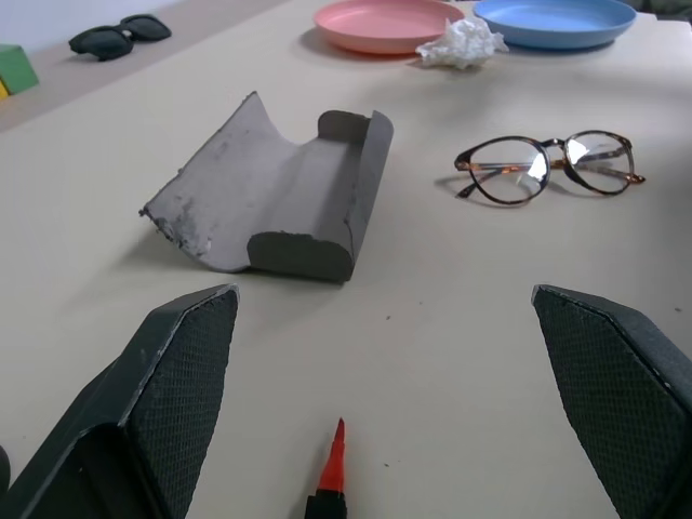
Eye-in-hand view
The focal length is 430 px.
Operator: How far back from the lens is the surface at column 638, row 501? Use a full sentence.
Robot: Relative to the camera, the surface at column 638, row 501 sits at a depth of 6.6 cm.
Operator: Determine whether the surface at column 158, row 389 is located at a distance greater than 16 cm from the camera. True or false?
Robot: False
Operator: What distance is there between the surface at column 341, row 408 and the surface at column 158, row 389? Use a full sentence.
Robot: The surface at column 341, row 408 and the surface at column 158, row 389 are 11.9 cm apart.
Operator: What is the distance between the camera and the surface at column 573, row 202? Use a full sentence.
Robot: The depth of the surface at column 573, row 202 is 27.0 cm.
